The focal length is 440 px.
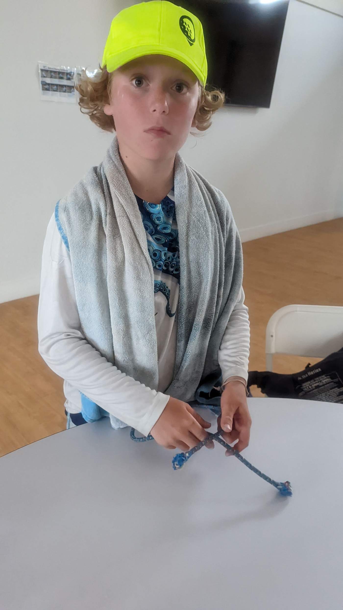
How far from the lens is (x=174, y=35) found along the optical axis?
661 millimetres

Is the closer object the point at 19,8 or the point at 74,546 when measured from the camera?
the point at 74,546

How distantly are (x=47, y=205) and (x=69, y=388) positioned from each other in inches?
77.4

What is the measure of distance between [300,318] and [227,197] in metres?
2.80

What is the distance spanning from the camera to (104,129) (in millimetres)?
882

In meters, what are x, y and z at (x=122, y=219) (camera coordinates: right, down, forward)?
(-0.08, -0.14, 0.73)

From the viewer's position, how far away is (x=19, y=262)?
2.60 m

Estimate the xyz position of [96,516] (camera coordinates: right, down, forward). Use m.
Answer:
(-0.09, 0.26, 0.55)

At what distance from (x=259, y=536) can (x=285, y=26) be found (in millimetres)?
4016

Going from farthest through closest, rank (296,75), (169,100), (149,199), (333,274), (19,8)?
(296,75)
(333,274)
(19,8)
(149,199)
(169,100)

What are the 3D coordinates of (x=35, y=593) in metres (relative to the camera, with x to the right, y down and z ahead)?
(-0.14, 0.30, 0.47)

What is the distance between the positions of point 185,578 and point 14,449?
1225mm

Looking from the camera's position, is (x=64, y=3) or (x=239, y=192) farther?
(x=239, y=192)

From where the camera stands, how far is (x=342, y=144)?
4.81 meters

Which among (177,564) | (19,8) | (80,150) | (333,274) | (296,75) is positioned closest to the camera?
(177,564)

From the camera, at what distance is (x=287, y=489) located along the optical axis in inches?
23.7

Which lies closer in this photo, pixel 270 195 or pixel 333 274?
pixel 333 274

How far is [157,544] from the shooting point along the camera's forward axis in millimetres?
521

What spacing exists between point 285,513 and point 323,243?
3.89m

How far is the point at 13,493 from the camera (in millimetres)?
580

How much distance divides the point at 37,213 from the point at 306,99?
2929mm

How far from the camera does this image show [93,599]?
18.3 inches

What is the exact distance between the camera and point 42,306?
73cm
